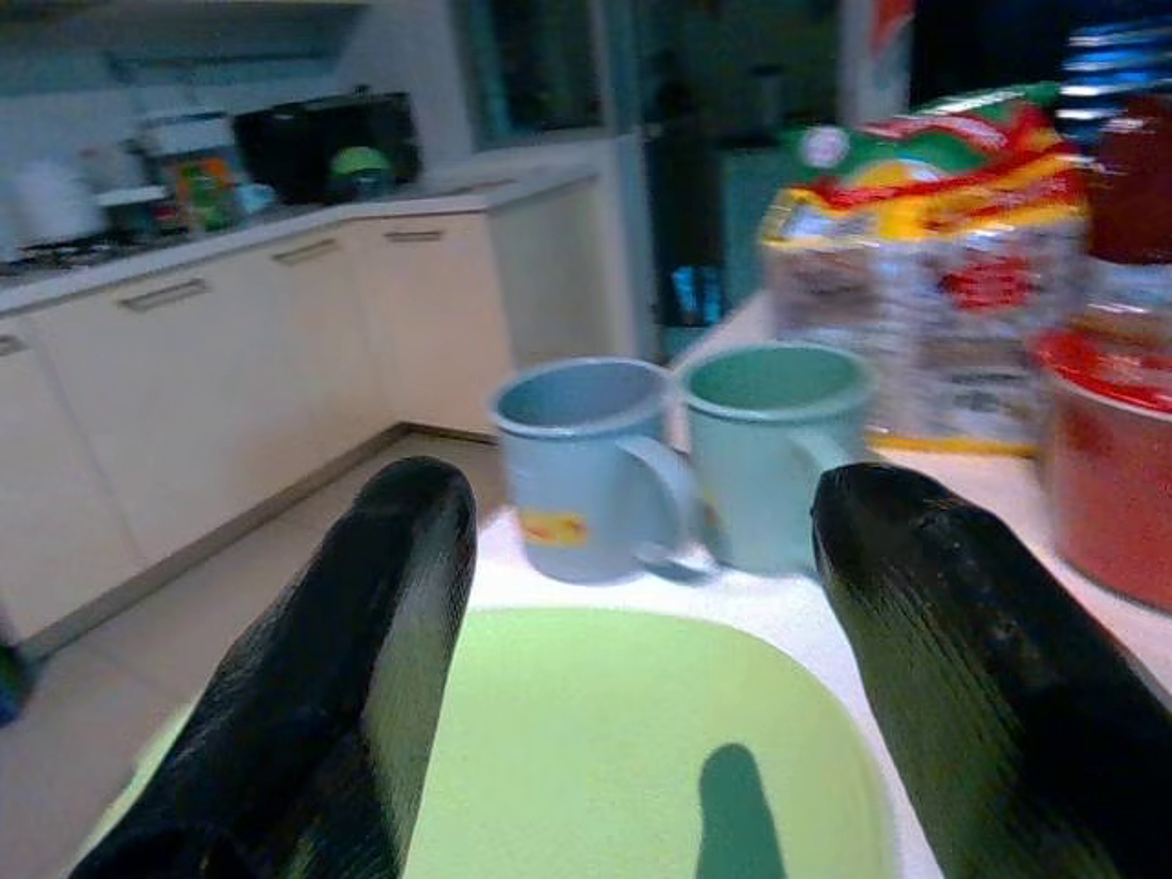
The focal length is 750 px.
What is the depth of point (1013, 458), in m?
0.376
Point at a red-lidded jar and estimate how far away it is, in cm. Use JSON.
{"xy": [1106, 469], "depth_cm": 26.7}
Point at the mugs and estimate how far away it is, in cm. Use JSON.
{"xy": [586, 469], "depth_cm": 30.1}
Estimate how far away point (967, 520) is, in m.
0.075
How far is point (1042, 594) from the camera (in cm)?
6.5
